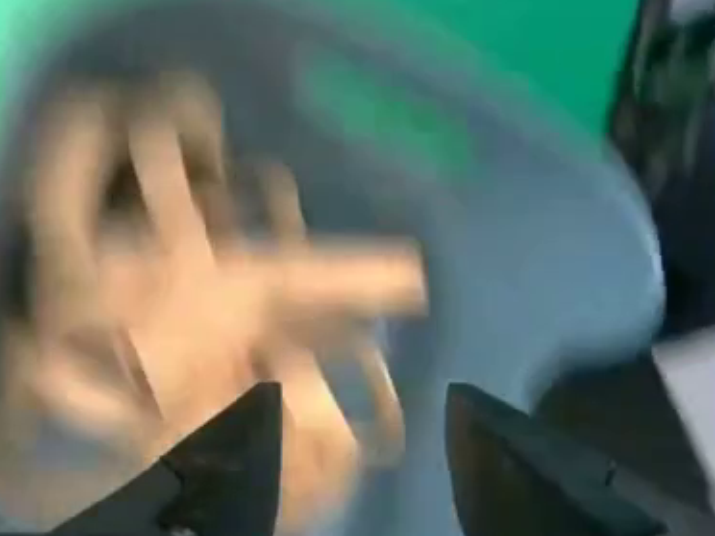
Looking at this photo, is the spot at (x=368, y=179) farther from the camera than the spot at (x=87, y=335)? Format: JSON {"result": true}
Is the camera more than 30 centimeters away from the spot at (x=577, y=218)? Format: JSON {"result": false}
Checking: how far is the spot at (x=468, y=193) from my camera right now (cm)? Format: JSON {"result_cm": 21.8}
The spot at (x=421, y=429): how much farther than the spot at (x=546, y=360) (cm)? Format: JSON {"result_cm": 3.9}
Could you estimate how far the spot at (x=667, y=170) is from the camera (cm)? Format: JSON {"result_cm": 35.2}
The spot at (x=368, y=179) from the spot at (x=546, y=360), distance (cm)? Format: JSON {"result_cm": 8.8}
